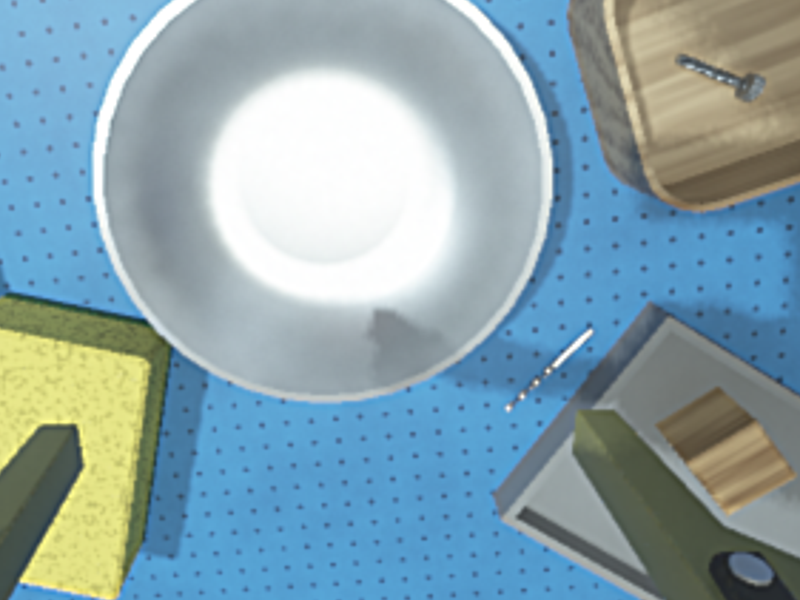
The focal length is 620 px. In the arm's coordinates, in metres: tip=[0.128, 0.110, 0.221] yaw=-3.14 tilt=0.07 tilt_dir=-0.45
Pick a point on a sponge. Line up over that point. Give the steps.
Sponge: at (64, 382)
Spot straight below the gripper: (346, 250)
Offset right in the image ≈ -0.104 m
Offset up in the image ≈ -0.042 m
Image right, in the arm's axes = (cos(yaw), sin(yaw)) = (cos(-3.14), sin(-3.14)) = (-1.000, -0.002)
Image up, in the arm's axes = (-sin(yaw), cos(yaw)) = (0.002, -1.000)
Move = offset right × image right + offset up × image up = -0.104 × (-1.000, -0.002) + (-0.042) × (0.002, -1.000) = (0.104, 0.042) m
Goal = tip + move = (0.128, 0.110) + (0.104, 0.042) = (0.232, 0.152) m
Length of the move = √(0.104² + 0.042²) = 0.112 m
Lined up to begin with (within 0.02 m)? 0.112 ≥ 0.02, so no
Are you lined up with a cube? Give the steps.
Cube: at (727, 450)
Spot straight below the gripper: (346, 250)
Offset right in the image ≈ 0.141 m
Offset up in the image ≈ -0.069 m
Image right, in the arm's axes = (cos(yaw), sin(yaw)) = (cos(-3.14), sin(-3.14)) = (-1.000, -0.002)
Image up, in the arm's axes = (-sin(yaw), cos(yaw)) = (0.002, -1.000)
Move = offset right × image right + offset up × image up = 0.141 × (-1.000, -0.002) + (-0.069) × (0.002, -1.000) = (-0.141, 0.069) m
Goal = tip + move = (0.128, 0.110) + (-0.141, 0.069) = (-0.013, 0.179) m
Length of the move = √((-0.141)² + 0.069²) = 0.157 m
Lined up (within 0.02 m)? 0.157 ≥ 0.02, so no
